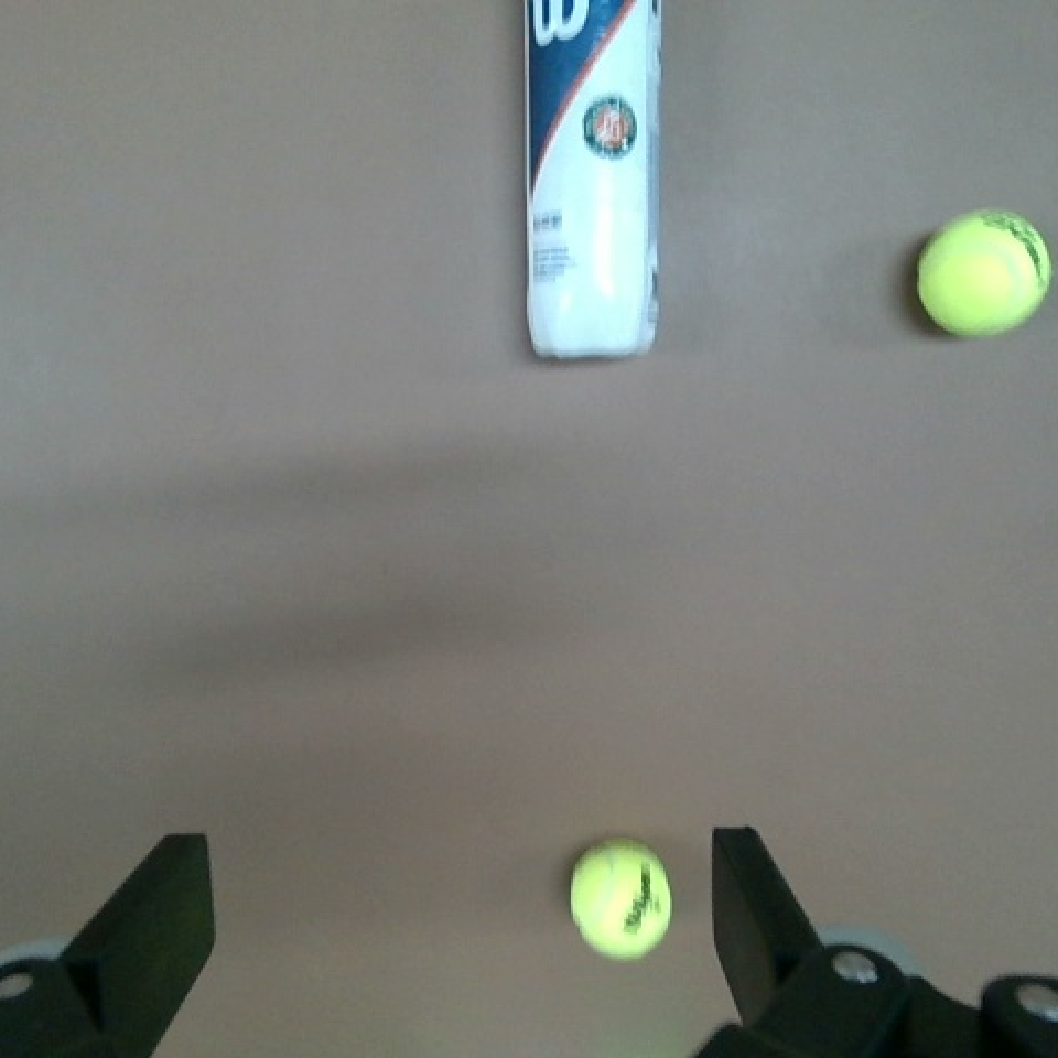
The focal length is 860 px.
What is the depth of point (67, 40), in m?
0.50
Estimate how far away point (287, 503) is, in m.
0.56
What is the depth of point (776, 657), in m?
0.57
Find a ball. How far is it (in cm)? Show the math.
Location: (986, 265)
Endpoints: (984, 210), (984, 333)
Size in the image = 333 - 210 = 123 px
Actual size ≈ 6.7 cm
Distance from the camera = focal length × actual size / size in the image = 860 × 6.7 / 123 = 46.8 cm
